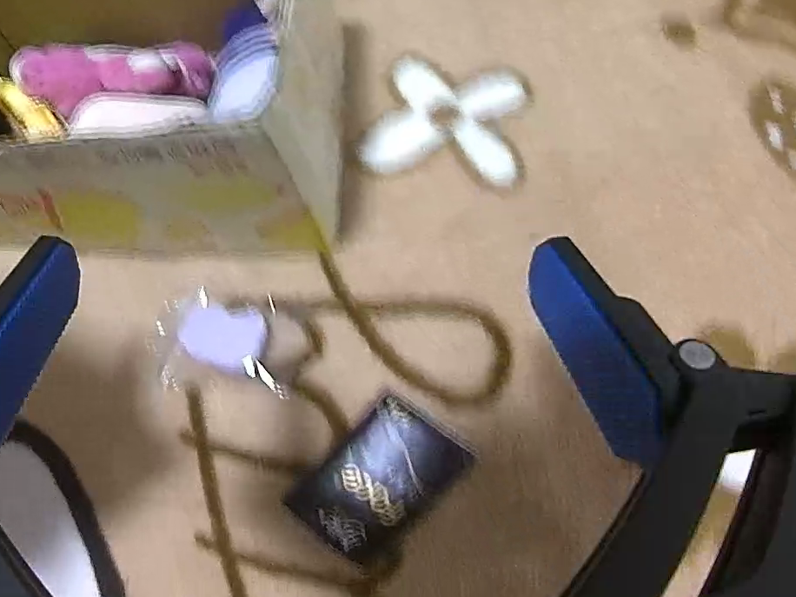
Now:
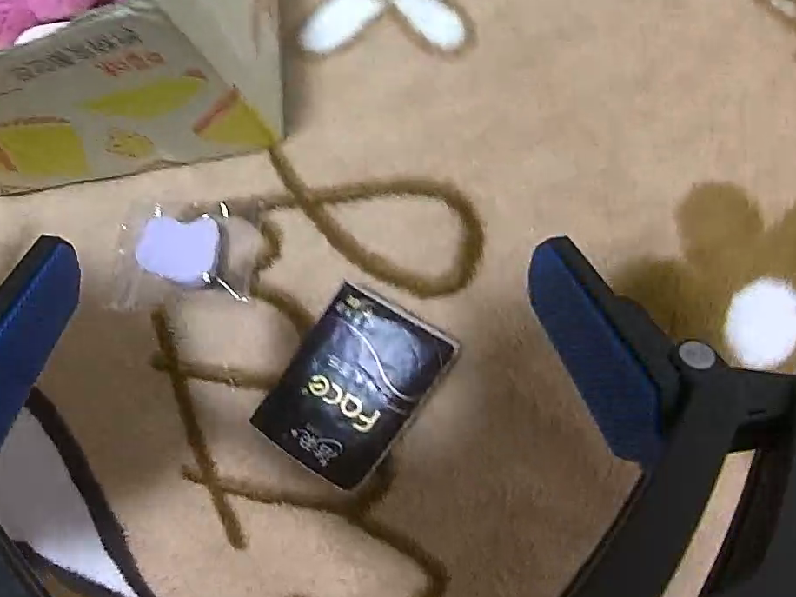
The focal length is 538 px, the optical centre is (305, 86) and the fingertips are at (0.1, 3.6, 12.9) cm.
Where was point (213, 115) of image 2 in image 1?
[276, 219]
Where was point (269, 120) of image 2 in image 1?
[326, 229]
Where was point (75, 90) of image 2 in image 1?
[153, 180]
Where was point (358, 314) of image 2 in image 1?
[395, 418]
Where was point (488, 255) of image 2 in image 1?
[515, 377]
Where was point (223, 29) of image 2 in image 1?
[309, 149]
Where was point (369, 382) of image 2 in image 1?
[398, 478]
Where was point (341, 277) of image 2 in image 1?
[379, 383]
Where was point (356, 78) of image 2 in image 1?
[411, 201]
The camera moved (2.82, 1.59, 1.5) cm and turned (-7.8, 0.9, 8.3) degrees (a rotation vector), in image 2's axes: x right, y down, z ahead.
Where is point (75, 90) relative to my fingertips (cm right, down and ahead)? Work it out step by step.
Match in image 1: (153, 180)
Lens distortion: too large to triangulate
Depth by eye ≈ 18.6 cm
Right of the camera ≈ -8.5 cm
Down from the camera ≈ 0.1 cm
Offset = (right, down, depth) - fingertips = (-8.5, 0.1, 18.6) - (0.1, 3.6, 12.9) = (-8.6, -3.5, 5.7) cm
If I closed now, would that point be between the fingertips? no
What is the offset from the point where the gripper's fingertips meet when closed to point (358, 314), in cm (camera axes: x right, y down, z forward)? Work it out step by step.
Match in image 1: (395, 418)
Lens distortion: too large to triangulate
Depth by eye ≈ 16.6 cm
Right of the camera ≈ 1.8 cm
Down from the camera ≈ 7.5 cm
Offset = (right, down, depth) - fingertips = (1.8, 7.5, 16.6) - (0.1, 3.6, 12.9) = (1.7, 3.9, 3.7) cm
If I closed now, would that point be between the fingertips? no
